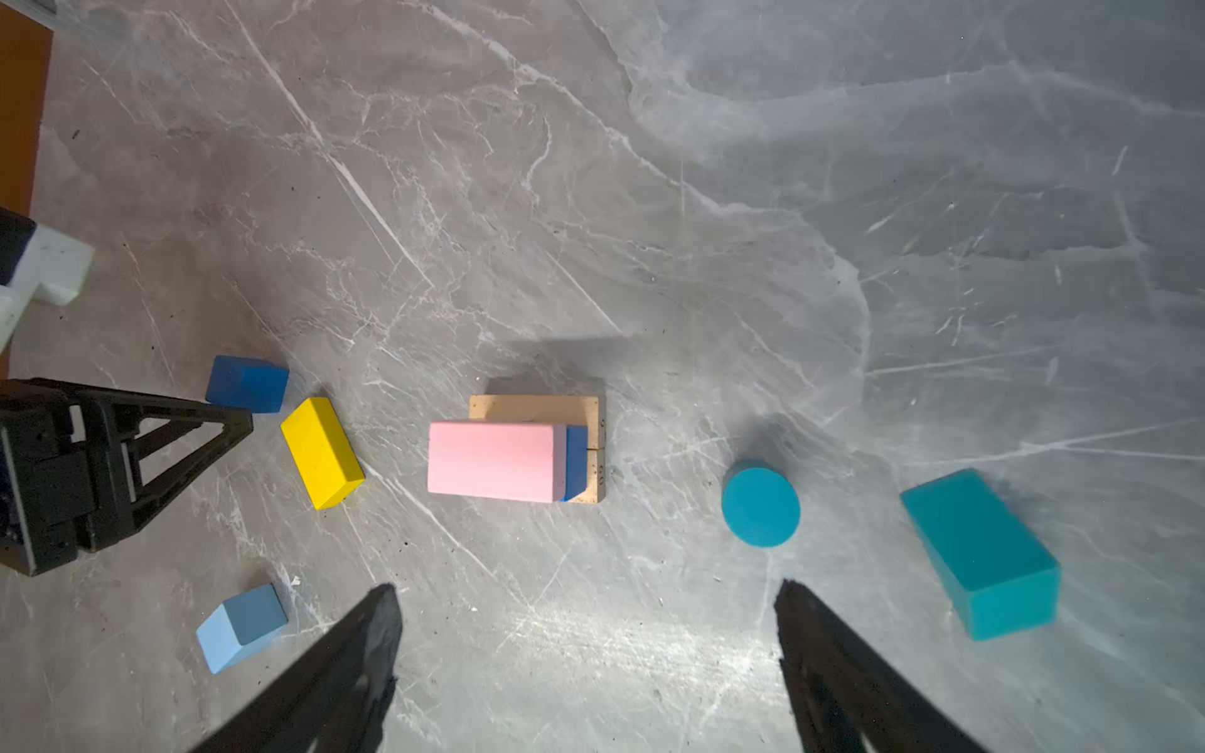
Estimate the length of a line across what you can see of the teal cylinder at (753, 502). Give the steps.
Real size ≈ 3.0 cm
Opposite edges: (721, 502), (799, 502)
Size in the image = 799 − 721 = 78 px
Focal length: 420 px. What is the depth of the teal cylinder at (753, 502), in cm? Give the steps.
Distance from the camera = focal length × real size / size in the image = 420 × 3.0 / 78 = 16.2 cm
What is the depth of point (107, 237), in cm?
38.2
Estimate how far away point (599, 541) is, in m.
0.221
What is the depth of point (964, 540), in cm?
16.0
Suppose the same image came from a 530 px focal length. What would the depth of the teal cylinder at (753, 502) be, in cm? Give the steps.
Distance from the camera = focal length × real size / size in the image = 530 × 3.0 / 78 = 20.4 cm
